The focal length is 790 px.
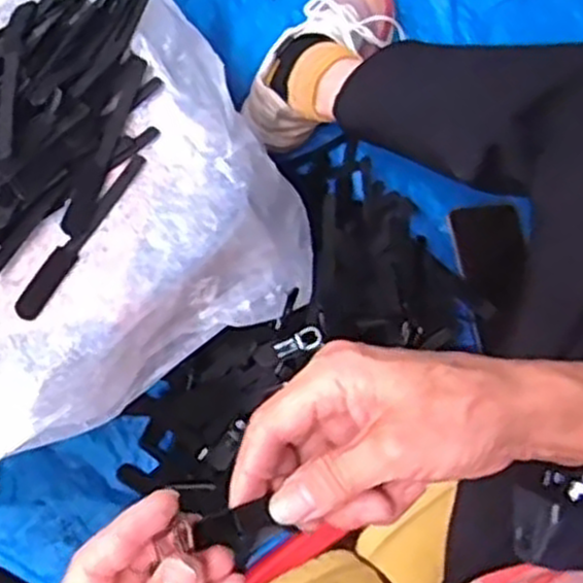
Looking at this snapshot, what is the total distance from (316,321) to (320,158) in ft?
0.79

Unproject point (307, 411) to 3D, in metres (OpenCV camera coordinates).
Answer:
(0.005, 0.047, 0.335)

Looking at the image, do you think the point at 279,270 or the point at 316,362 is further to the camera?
the point at 279,270

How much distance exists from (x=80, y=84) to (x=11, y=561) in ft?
1.51

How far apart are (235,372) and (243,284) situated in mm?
99

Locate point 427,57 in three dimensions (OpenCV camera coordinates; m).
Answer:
(0.115, -0.201, 0.673)

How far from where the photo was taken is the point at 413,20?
2.952ft

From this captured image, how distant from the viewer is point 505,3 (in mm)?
928

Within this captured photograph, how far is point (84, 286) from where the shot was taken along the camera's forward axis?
55.4 cm

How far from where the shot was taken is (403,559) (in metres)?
0.55

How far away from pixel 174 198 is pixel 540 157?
0.833 ft

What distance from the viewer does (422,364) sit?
12.99 inches

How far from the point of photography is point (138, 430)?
0.78 metres

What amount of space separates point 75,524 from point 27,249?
327 mm

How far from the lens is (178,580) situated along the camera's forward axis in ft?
1.03

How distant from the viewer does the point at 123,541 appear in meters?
0.32

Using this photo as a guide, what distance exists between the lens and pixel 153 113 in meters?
0.58

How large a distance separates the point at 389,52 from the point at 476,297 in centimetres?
27.8

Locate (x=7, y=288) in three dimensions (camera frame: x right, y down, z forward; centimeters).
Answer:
(-20.0, -0.2, 54.6)
